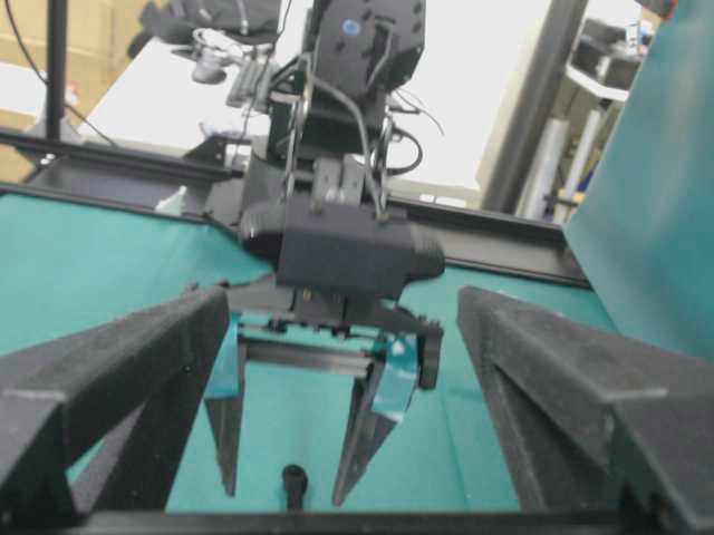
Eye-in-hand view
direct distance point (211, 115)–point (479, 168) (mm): 1843
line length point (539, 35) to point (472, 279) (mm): 2196
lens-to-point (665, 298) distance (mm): 718
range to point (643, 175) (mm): 821
